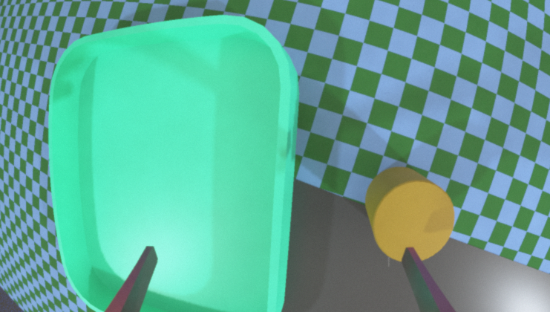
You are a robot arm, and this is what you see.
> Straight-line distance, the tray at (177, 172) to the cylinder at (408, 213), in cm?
approx 13.8 cm
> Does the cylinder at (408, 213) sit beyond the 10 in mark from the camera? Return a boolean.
False
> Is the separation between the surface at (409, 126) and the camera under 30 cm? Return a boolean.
True
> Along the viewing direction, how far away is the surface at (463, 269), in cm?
Roughly 15.3 cm from the viewpoint.
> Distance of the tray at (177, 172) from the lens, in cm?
Somewhere near 18.3 cm.
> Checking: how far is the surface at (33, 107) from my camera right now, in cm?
The camera is 21.8 cm from the surface at (33, 107).
